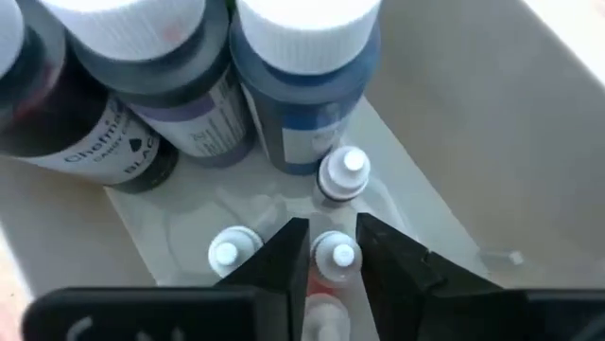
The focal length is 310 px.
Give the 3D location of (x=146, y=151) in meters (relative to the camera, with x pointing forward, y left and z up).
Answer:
(0.102, 0.053, 0.007)

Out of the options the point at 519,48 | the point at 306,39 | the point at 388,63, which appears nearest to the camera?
the point at 306,39

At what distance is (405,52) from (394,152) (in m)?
0.048

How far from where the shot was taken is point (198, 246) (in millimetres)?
131

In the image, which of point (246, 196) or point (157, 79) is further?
point (246, 196)

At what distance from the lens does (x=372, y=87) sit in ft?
0.464

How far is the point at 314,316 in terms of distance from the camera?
0.103 metres

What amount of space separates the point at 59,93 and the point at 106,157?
0.027 metres

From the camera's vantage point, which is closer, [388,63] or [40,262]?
[40,262]

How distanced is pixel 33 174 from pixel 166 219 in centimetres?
4.9

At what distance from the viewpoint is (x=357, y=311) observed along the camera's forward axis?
0.128m

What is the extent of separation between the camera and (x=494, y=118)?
9.5 centimetres

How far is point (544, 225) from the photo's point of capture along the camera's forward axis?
98 mm

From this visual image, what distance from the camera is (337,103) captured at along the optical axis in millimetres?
68

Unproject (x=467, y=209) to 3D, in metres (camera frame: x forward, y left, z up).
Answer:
(0.129, -0.069, -0.016)

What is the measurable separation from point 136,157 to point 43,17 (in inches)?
1.80

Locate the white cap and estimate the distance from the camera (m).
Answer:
(333, 255), 0.090 m

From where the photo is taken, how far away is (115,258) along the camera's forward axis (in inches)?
4.38
